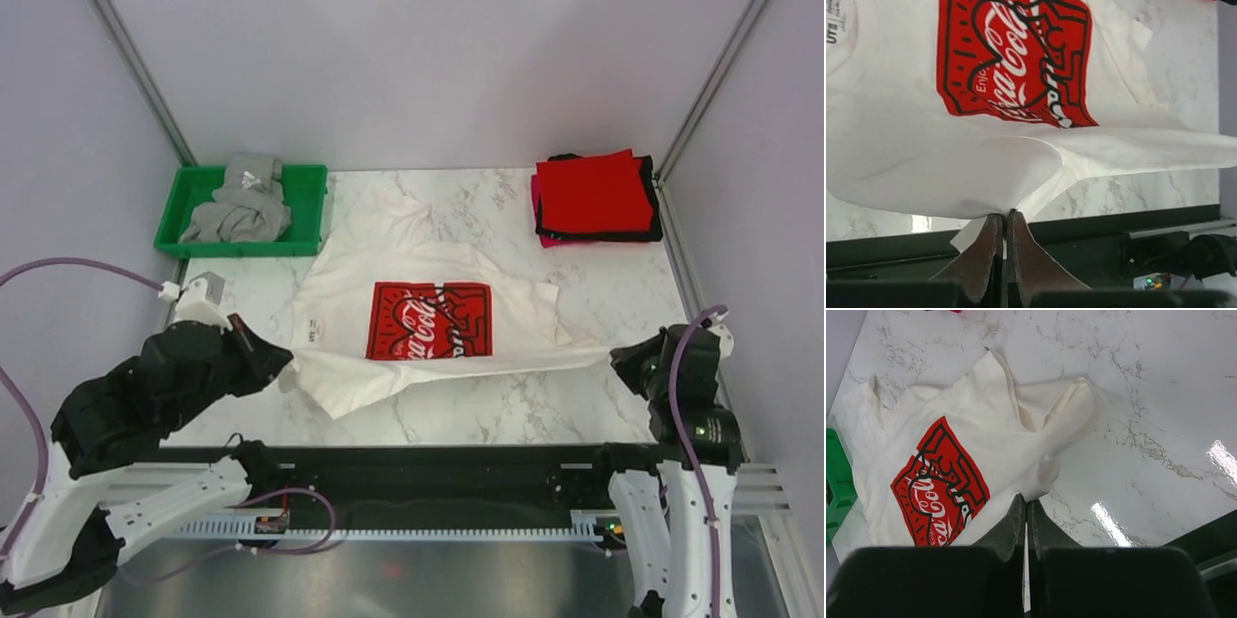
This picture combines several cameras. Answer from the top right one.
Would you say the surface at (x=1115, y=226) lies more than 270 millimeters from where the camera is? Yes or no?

Yes.

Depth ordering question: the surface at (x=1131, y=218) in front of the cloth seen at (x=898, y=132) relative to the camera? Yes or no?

No.

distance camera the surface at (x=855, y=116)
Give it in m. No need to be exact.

0.38 meters.

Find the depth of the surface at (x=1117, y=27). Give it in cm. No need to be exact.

64 centimeters.

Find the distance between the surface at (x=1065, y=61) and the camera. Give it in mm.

565 millimeters.

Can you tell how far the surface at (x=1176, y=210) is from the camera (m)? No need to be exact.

0.73 meters.

